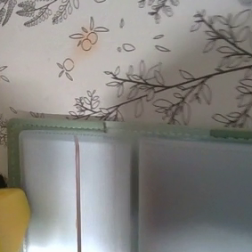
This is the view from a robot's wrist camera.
Q: please estimate depth for the counter at pixel (56,25)
(Unit: millimeters) Answer in a sentence.
A: The picture puts the counter at pixel (56,25) at a depth of 155 millimetres.
Q: nearer the camera? the open holder at pixel (233,204) or the spot at (34,111)
Answer in a sentence.
A: Of the open holder at pixel (233,204) and the spot at (34,111), the one in front from the camera's view is the open holder at pixel (233,204).
Q: Depth of the spot at (183,186) from the viewer? (Unit: millimeters) Answer in a sentence.
A: From the lens, the spot at (183,186) is about 132 millimetres away.
Q: From where this photo was taken, how far away is the spot at (191,224)? (Unit: millimeters) Tell me briefly.
A: The spot at (191,224) sits 132 millimetres from the camera.
Q: Does the spot at (183,126) sit beyond the 220 millimetres mark from the camera?
A: No.
Q: the spot at (232,201) further than 250 millimetres from cam
A: No.
Q: Estimate how far from the lens the spot at (217,29) is. (Unit: millimeters) Answer in a sentence.
A: The spot at (217,29) appears at a camera distance of 121 millimetres.
